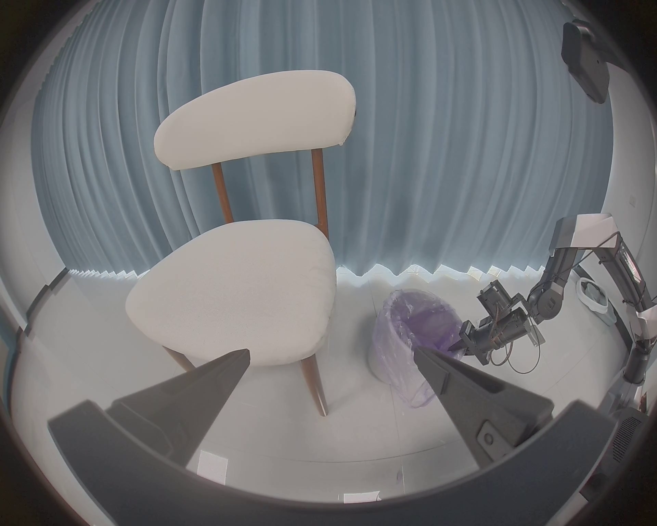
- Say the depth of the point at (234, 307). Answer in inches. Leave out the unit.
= 8.8
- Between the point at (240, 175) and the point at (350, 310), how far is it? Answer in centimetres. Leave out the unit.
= 69.9
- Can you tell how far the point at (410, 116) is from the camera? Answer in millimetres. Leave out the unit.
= 466
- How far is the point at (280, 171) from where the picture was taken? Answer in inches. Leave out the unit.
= 23.1
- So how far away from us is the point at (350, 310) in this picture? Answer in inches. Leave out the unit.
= 29.4
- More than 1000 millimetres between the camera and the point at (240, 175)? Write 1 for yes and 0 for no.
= 0
